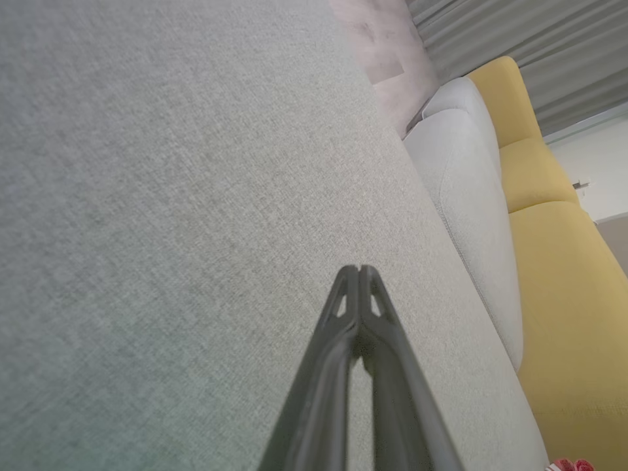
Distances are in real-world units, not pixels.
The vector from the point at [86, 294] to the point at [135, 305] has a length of 15 mm.
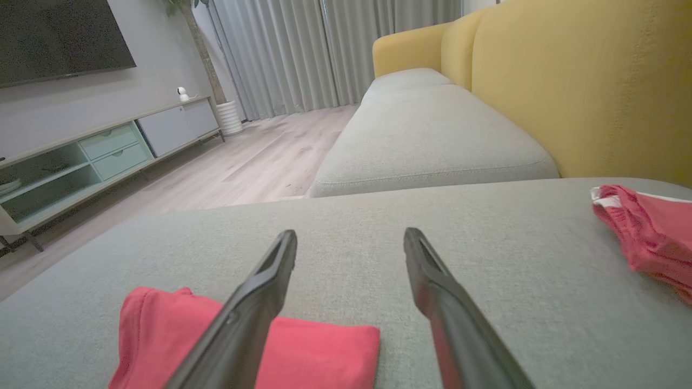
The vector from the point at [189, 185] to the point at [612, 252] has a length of 2169 mm.
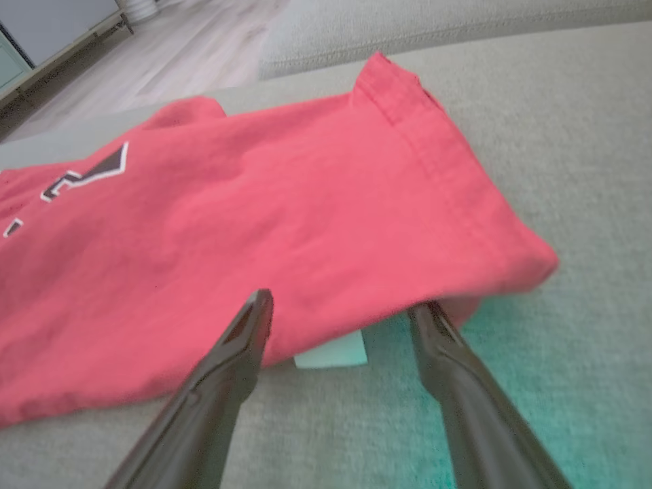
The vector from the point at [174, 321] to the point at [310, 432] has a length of 67 mm.
